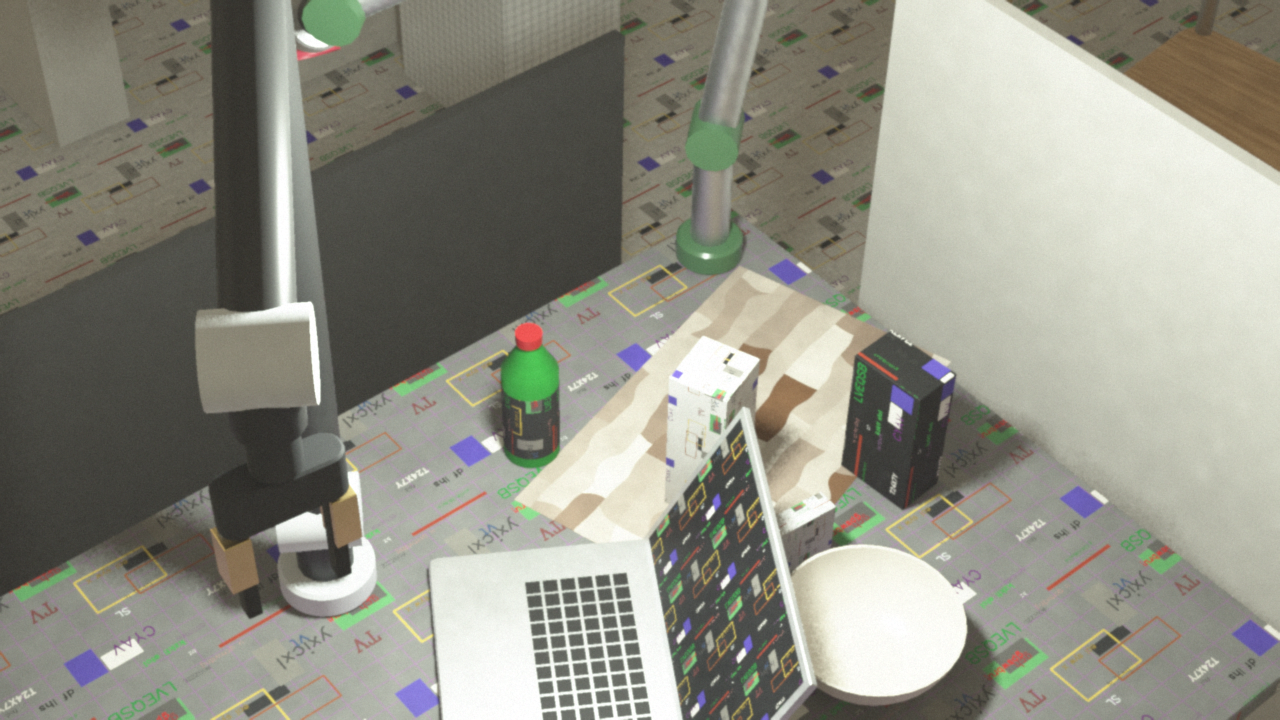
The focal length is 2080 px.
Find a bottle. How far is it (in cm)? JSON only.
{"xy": [530, 401], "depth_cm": 230.0}
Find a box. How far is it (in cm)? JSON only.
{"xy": [897, 419], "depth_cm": 226.3}
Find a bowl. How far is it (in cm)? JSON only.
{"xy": [877, 623], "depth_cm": 222.0}
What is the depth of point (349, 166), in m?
2.549
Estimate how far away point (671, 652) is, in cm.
216.5
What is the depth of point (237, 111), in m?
1.643
